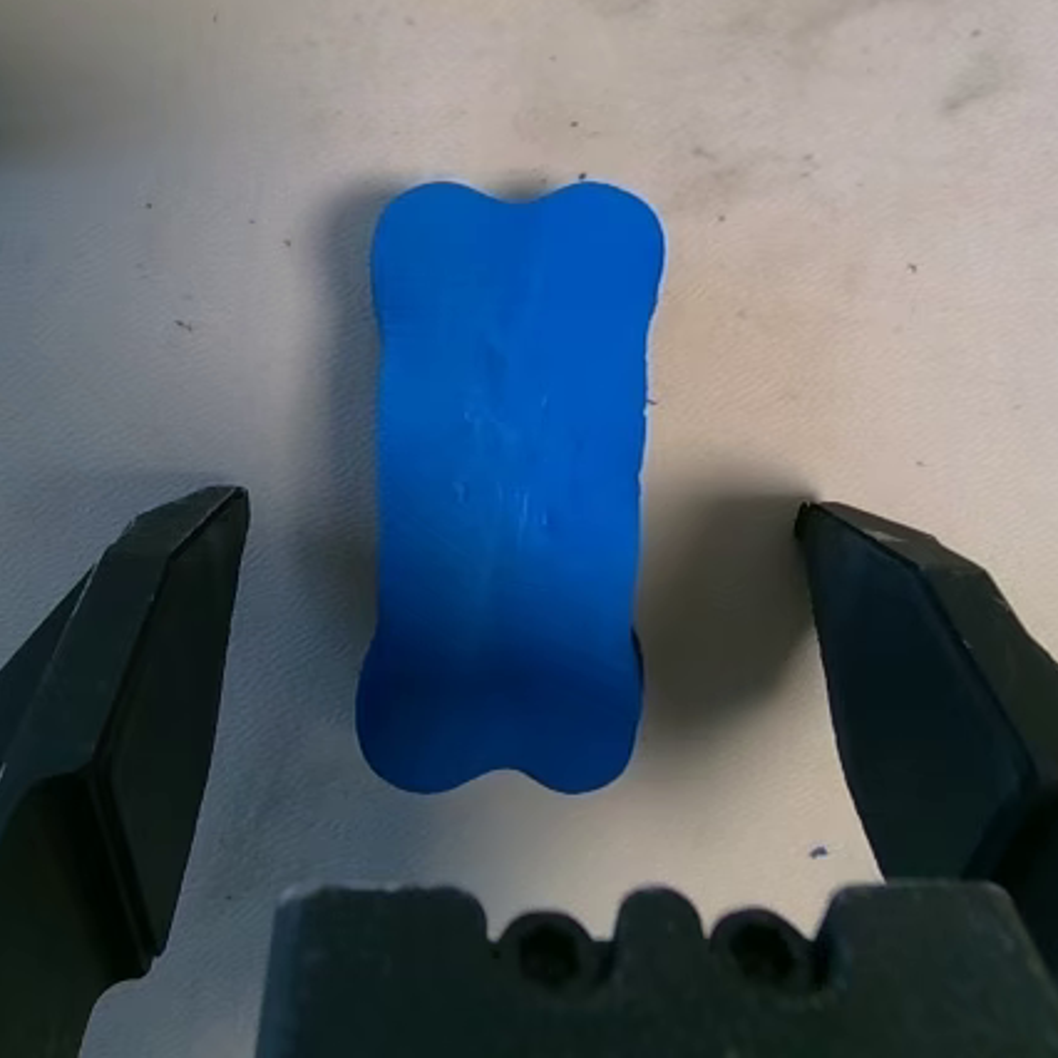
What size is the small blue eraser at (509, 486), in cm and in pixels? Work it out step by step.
Real size: about 6.1 cm
Edge pixels: (500, 768), (519, 200)
Size in the image = sqrt((519 - 500)^2 + (768 - 200)^2) = 568 px
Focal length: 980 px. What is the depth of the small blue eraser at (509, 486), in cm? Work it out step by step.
Depth = focal length * real size / size in the image = 980 * 6.1 / 568 = 10.5 cm
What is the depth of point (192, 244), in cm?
12.1
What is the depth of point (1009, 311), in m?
0.112
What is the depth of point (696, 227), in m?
0.116
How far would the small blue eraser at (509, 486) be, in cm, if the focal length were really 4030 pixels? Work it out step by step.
Depth = focal length * real size / size in the image = 4030 * 6.1 / 568 = 43.3 cm
